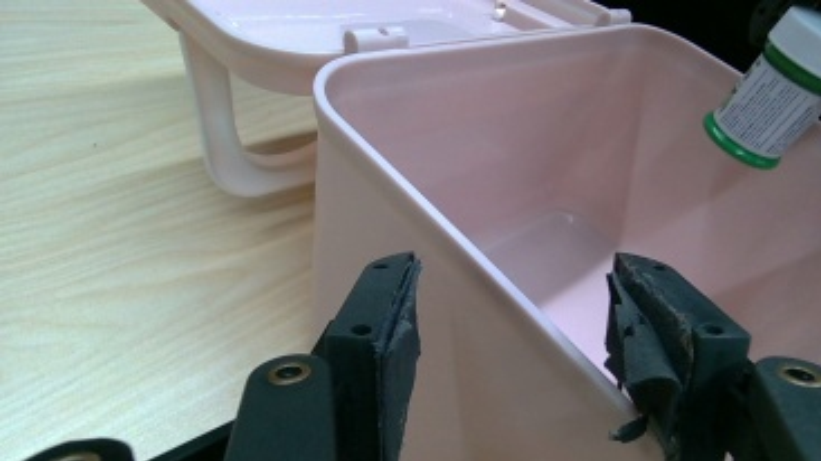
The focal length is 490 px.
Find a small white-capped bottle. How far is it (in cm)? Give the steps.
Pixel: (815, 52)
Opposite edges: (756, 61), (819, 115)
Apparent size = sqrt((819 - 756)^2 + (115 - 61)^2) = 83 px
Real size ≈ 3.3 cm
Distance = focal length * real size / apparent size = 490 * 3.3 / 83 = 19.5 cm
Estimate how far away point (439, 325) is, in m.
0.119
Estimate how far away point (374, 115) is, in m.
0.176
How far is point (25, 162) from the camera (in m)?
0.238
